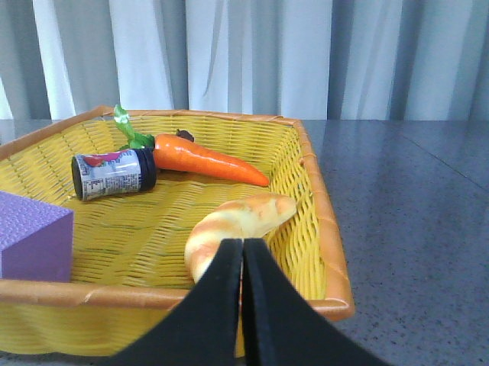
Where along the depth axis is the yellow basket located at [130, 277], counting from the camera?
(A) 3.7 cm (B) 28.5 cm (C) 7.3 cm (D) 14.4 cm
B
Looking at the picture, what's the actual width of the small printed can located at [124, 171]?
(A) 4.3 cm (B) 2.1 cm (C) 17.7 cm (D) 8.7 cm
A
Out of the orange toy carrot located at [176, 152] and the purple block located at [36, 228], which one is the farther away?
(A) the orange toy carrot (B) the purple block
A
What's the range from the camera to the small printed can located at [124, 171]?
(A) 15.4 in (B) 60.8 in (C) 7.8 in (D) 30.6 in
A
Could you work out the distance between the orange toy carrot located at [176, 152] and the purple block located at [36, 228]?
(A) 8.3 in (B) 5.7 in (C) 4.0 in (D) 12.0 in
A
